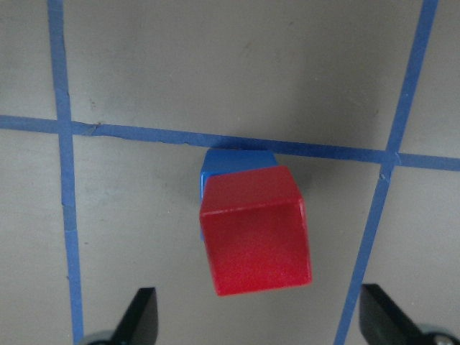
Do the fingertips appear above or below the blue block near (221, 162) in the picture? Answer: Below.
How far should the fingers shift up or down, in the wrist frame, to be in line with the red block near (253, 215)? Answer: Up 1.5 inches.
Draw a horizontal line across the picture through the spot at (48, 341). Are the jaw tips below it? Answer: No.
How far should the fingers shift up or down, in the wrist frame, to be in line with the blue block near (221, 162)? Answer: Up 2.3 inches.
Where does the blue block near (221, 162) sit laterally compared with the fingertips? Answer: Left 0.8 inches.
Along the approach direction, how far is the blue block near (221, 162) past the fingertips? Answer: 2.4 inches.
